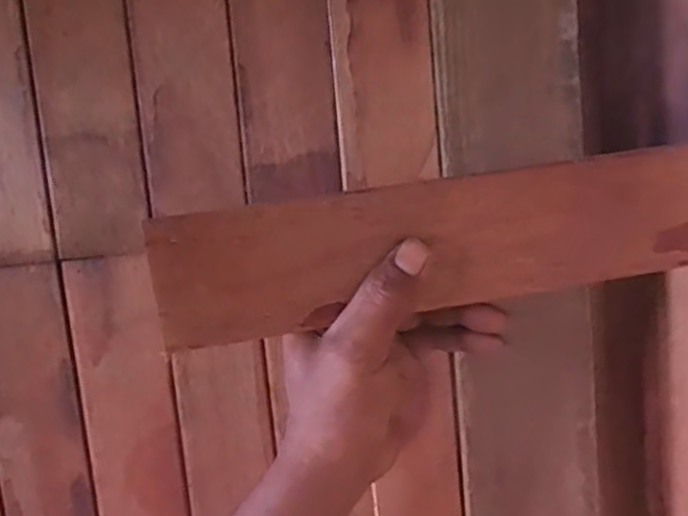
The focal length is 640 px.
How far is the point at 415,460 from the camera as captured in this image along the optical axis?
1.519 ft

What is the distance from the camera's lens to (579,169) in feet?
1.06

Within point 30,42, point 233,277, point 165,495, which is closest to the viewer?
point 233,277

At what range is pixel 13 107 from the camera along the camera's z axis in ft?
1.40

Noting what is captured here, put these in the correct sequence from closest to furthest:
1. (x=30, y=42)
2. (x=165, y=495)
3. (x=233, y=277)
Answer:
(x=233, y=277) < (x=30, y=42) < (x=165, y=495)

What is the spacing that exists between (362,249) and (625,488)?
0.39 m

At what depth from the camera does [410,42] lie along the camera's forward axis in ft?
1.40

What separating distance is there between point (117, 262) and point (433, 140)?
23.2 centimetres

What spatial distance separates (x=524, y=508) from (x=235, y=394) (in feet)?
0.74

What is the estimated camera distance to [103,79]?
425 mm

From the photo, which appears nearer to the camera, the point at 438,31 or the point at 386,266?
the point at 386,266

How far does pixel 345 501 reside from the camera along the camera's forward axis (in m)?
0.33

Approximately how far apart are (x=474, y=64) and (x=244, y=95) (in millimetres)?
154

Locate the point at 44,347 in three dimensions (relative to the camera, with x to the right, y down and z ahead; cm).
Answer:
(-21.0, 6.3, 44.7)

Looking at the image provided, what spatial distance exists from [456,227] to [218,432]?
0.820 feet

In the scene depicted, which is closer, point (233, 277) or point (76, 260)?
point (233, 277)

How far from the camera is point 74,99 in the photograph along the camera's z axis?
1.394ft

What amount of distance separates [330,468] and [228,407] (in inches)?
6.67

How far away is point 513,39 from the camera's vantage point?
0.42 metres

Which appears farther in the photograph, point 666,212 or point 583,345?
point 583,345

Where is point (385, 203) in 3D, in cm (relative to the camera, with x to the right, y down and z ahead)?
(2.1, -2.7, 31.8)

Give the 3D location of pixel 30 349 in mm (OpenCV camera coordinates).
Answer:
(-220, 64, 447)

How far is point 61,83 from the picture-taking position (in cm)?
42.1
